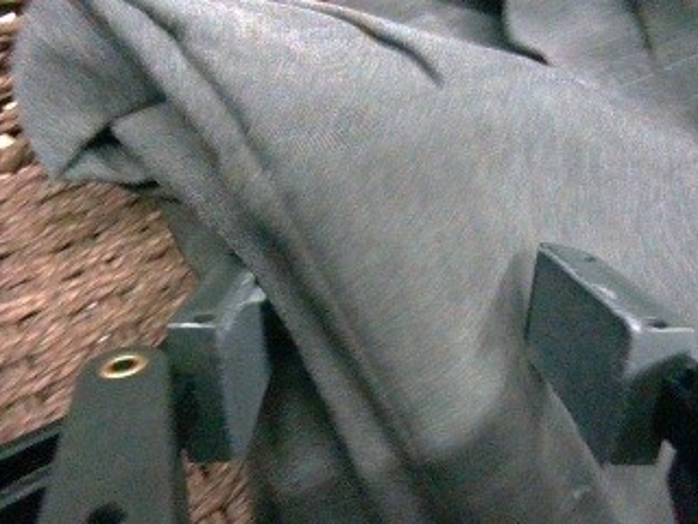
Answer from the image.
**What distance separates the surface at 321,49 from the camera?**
3.9 inches

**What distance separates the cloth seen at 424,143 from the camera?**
4.0 inches

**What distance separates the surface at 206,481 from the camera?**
4.8 inches

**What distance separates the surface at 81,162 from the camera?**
4.3 inches

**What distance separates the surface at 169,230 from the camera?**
6.1 inches

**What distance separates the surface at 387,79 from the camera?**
4.0 inches

